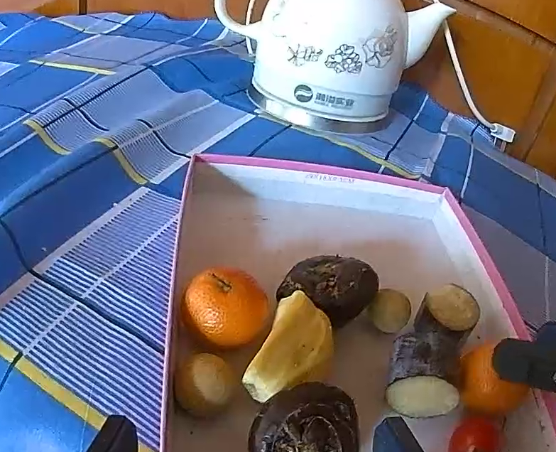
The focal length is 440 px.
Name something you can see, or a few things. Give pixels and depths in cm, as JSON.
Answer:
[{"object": "tomato", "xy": [473, 443], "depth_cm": 16.2}]

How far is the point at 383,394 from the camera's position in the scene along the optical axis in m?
0.198

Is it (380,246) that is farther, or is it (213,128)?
(213,128)

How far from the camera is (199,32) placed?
2.038 ft

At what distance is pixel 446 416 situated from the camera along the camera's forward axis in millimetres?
193

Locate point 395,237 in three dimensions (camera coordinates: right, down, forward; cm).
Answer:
(8.1, 0.7, 29.8)

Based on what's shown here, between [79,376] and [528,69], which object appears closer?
[79,376]

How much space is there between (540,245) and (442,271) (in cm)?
15.6

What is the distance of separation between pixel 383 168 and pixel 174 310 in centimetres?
25.8

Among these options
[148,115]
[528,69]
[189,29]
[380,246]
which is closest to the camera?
[380,246]

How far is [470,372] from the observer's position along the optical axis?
18.5cm

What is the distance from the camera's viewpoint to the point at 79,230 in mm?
254

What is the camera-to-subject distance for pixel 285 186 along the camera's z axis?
30.0 centimetres

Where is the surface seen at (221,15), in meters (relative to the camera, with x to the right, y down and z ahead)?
(-0.055, -0.222, 0.417)

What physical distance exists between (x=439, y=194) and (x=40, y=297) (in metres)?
0.274

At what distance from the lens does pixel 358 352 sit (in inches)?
8.47

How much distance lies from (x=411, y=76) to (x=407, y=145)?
0.602ft

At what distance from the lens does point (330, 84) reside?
0.394 metres
